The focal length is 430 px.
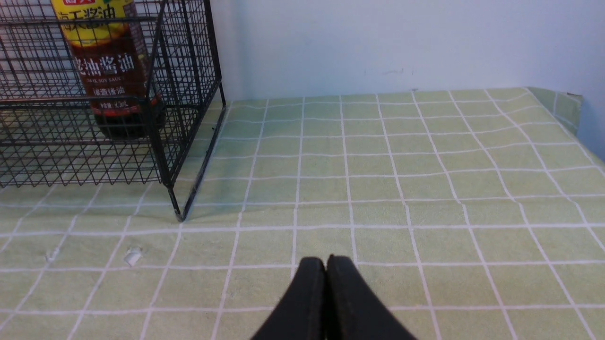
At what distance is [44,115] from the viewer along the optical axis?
0.519m

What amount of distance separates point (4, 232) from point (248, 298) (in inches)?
8.54

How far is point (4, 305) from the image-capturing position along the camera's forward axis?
28.8cm

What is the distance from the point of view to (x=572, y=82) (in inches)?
22.61

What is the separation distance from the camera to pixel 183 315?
0.922ft

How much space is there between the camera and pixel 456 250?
331mm

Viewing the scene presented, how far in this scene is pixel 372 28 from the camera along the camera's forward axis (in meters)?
0.526

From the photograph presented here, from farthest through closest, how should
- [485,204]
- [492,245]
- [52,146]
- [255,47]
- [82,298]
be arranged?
[255,47] > [52,146] > [485,204] > [492,245] > [82,298]

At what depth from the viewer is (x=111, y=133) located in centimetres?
42.1

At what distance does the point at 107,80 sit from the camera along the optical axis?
0.381m

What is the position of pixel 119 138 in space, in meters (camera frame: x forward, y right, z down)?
(0.423, -0.180, -0.035)

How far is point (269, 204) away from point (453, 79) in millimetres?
337

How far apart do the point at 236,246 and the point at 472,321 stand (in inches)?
10.30

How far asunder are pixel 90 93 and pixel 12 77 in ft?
0.858

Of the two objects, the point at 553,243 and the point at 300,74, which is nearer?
the point at 553,243

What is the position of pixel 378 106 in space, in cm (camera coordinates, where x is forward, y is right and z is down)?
(54.7, 9.7, -8.6)

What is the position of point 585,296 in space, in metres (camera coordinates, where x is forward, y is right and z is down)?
(0.294, 0.194, 0.084)

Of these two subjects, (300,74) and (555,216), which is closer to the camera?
(555,216)

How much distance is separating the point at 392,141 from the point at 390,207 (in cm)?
12.1

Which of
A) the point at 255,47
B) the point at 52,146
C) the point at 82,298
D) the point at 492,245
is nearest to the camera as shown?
the point at 82,298

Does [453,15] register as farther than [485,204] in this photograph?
Yes

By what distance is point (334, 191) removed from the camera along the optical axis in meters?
0.396

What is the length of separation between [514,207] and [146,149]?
1.208 ft
